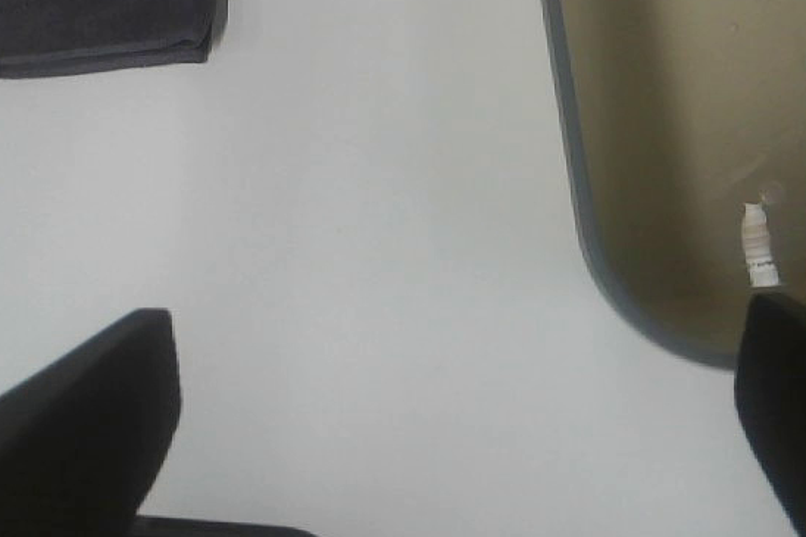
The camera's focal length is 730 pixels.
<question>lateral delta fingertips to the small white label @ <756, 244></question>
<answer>right 18.3 centimeters</answer>
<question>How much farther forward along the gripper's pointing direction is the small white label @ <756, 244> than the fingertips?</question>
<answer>28.0 centimeters</answer>
